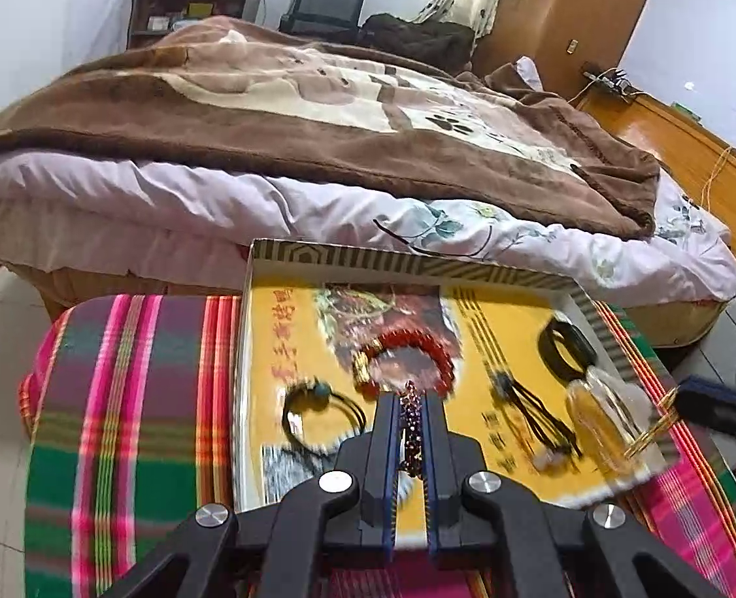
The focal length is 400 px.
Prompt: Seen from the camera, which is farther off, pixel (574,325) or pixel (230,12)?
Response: Pixel (230,12).

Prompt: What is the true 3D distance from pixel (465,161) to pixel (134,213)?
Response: Roughly 66.3cm.

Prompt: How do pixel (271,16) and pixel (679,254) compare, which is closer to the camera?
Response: Pixel (679,254).

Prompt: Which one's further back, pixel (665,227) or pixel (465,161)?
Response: Pixel (665,227).

